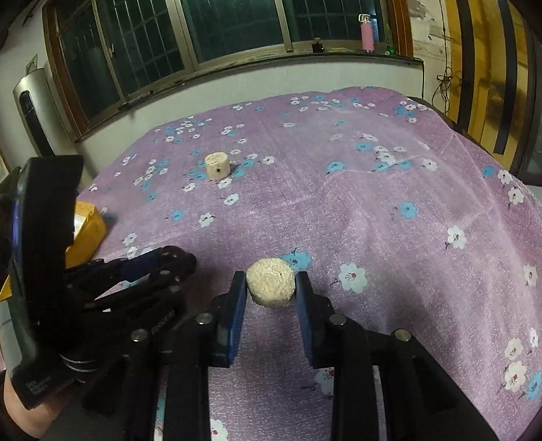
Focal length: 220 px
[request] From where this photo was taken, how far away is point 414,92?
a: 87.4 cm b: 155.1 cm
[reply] a
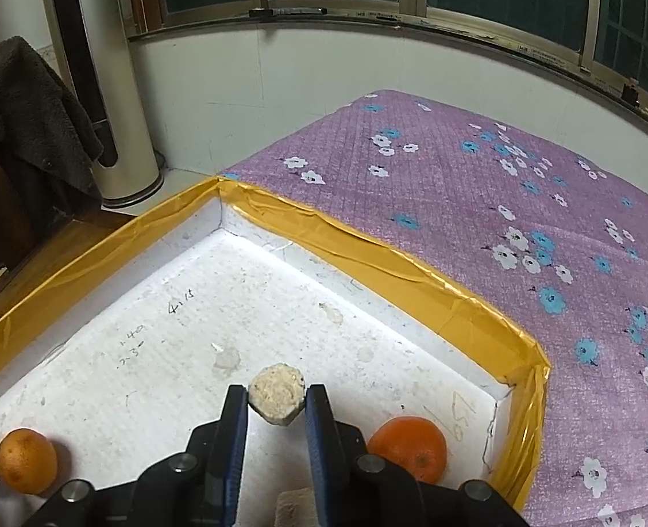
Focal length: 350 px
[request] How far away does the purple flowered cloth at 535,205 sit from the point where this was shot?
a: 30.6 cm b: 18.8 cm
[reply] a
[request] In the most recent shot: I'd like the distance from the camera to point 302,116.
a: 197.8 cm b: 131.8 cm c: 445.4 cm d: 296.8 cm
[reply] b
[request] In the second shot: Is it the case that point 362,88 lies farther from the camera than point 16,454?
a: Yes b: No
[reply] a
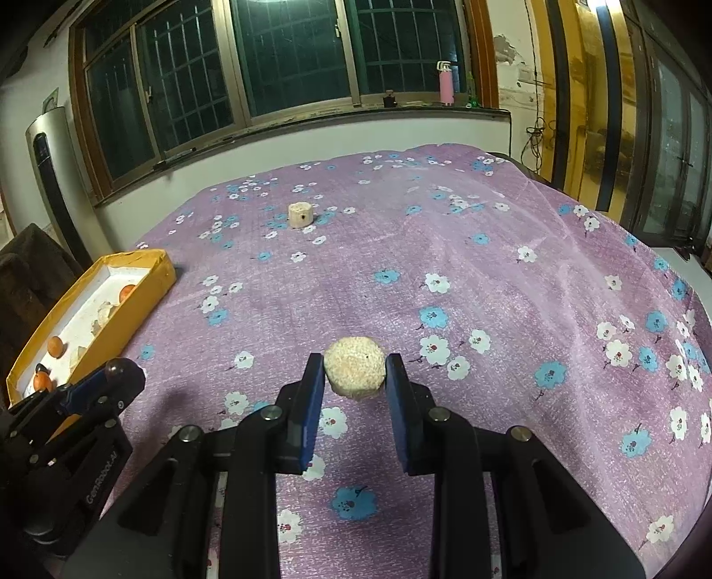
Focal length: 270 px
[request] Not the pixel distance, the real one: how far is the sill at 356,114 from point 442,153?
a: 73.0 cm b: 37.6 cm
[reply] a
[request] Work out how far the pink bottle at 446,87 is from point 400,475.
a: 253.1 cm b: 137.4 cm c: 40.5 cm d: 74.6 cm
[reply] b
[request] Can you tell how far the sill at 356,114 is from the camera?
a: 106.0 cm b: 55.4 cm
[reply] a
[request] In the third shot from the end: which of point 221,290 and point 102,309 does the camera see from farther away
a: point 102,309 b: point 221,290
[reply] b
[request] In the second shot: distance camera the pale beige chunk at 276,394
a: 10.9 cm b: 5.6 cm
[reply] a
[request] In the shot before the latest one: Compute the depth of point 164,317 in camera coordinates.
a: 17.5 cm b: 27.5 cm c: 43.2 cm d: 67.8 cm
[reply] a
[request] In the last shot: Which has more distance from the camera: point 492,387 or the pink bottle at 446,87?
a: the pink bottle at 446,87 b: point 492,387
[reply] a
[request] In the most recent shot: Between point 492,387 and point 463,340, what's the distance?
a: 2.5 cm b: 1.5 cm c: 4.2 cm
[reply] c
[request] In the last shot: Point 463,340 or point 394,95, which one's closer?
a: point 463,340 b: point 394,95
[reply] a
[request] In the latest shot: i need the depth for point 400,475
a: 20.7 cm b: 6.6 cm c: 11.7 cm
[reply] c
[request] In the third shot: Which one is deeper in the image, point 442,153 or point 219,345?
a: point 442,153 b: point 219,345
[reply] a
